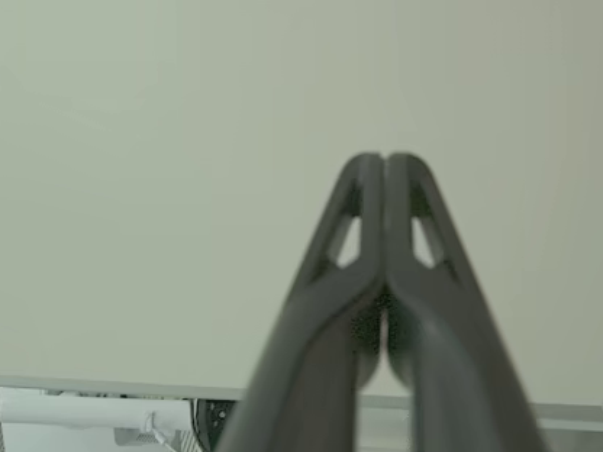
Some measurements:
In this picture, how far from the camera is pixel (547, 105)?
72.1 cm

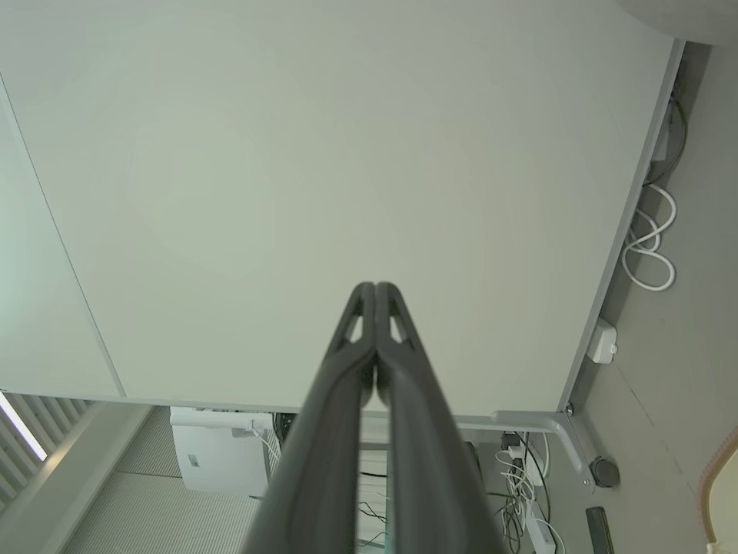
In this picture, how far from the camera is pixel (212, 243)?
76.8 cm

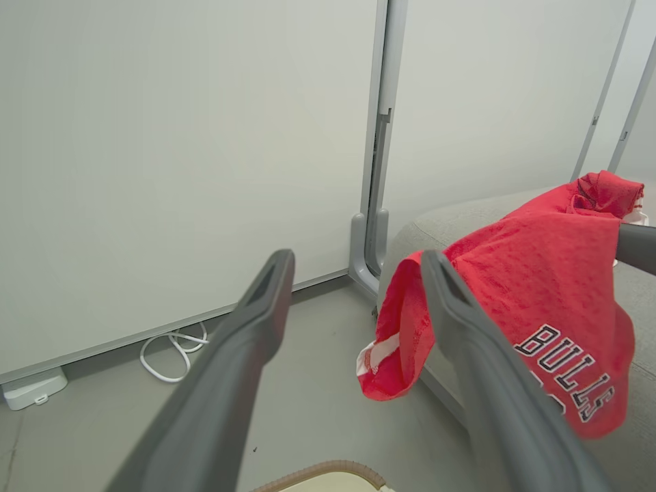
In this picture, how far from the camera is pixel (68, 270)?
60.0 cm

